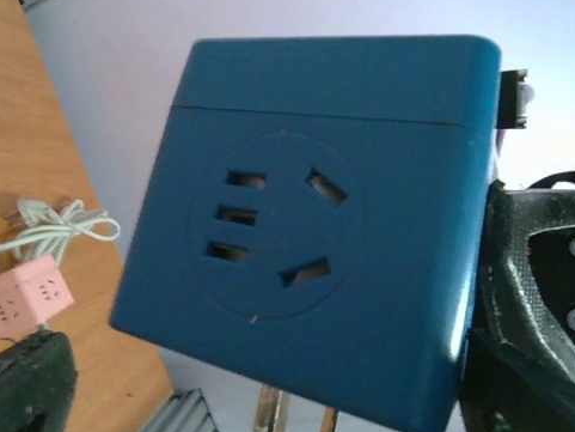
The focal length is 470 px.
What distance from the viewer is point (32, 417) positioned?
3.12 inches

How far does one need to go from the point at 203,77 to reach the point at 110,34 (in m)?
0.760

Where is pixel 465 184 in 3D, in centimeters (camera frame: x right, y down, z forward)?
(2.6, -0.5, 6.9)

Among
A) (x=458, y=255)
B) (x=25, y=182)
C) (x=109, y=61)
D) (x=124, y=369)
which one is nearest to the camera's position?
(x=458, y=255)

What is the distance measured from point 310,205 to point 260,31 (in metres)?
0.698

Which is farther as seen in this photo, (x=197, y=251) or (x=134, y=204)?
(x=134, y=204)

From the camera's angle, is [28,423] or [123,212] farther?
[123,212]

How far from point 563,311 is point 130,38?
754mm

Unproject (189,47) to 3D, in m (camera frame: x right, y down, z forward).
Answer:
(-0.157, -0.269, 0.726)

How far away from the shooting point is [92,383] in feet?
1.814

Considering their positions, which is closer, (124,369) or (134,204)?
(124,369)

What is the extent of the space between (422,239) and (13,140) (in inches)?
24.97

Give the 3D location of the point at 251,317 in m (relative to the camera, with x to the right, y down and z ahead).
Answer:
(-0.006, 0.016, 0.073)

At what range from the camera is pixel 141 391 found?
640 millimetres

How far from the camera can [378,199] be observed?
7.1cm

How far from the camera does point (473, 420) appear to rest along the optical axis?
8.9 centimetres

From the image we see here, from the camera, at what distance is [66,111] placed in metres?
0.760

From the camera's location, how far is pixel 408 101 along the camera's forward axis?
7.4 centimetres

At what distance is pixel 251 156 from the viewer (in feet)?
0.262

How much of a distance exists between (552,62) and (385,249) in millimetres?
724

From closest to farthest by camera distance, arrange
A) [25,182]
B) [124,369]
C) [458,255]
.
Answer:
[458,255] → [25,182] → [124,369]

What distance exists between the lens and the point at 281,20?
0.704 m
